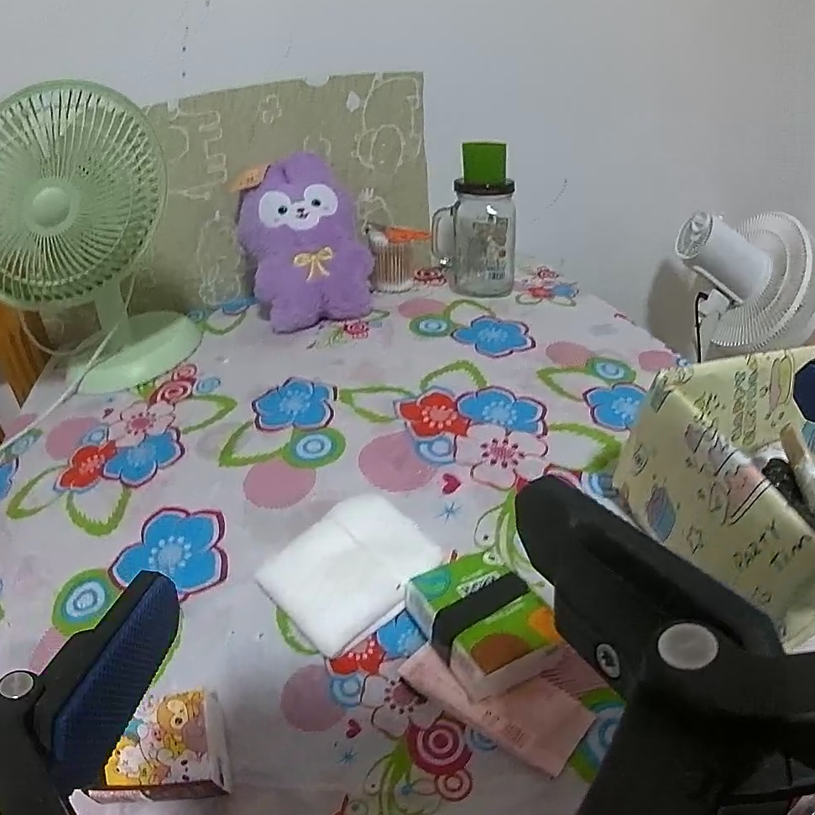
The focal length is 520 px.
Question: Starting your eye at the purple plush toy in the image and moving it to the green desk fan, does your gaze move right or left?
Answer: Left

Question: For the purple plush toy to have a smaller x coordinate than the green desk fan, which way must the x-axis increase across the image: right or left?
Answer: Left

